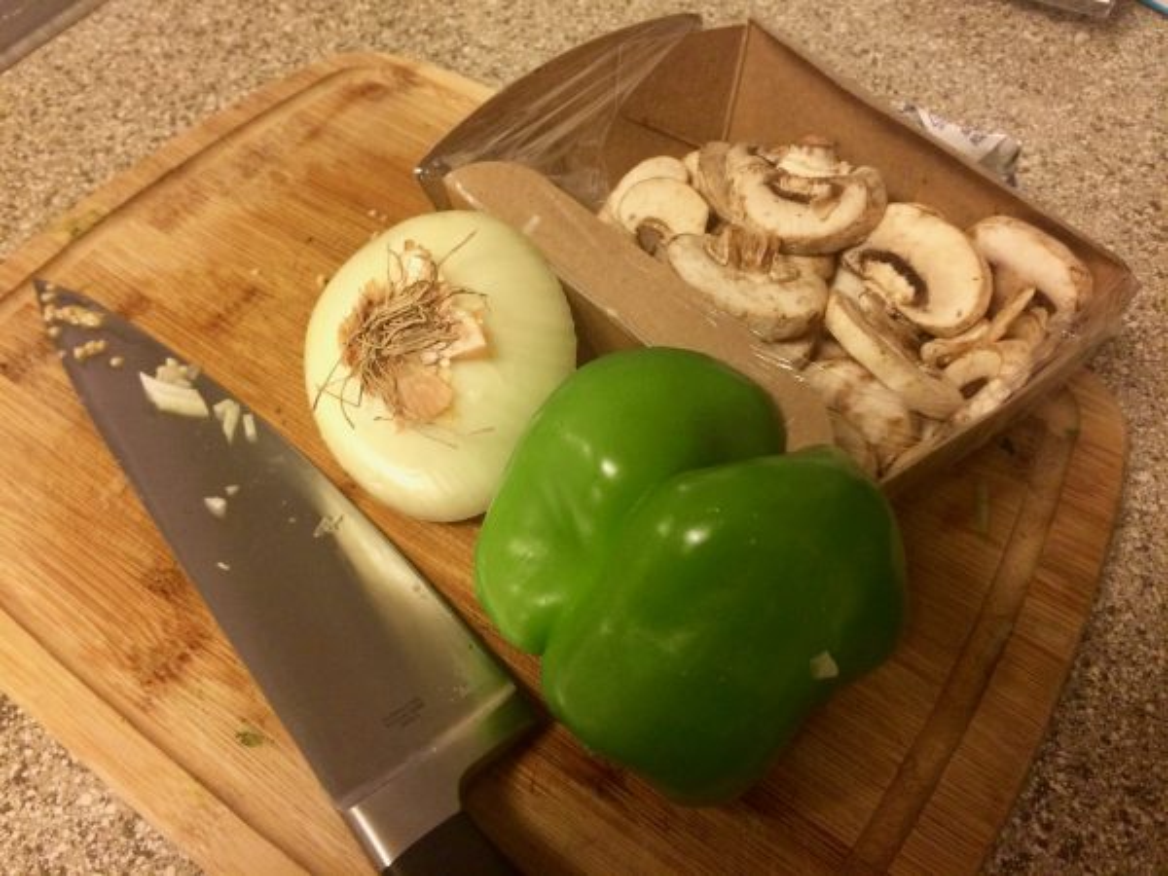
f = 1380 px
Operator: Do you know how wide the stainless steel blade seen at (300, 590) is?
(A) 1.8 in
(B) 0.5 in
(C) 1.2 in
(D) 0.8 in
Robot: A
Operator: How much jaw opening does the green bell pepper seen at (686, 571) require?
(A) 3.7 in
(B) 6.7 in
Robot: A
Operator: What's the z-distance of the stainless steel blade seen at (300, 590) from the camera?
(A) 13.8 in
(B) 21.2 in
Robot: A
Operator: Which is farther out, the cardboard mushroom container or the green bell pepper seen at (686, 571)?
(A) the green bell pepper
(B) the cardboard mushroom container
Robot: B
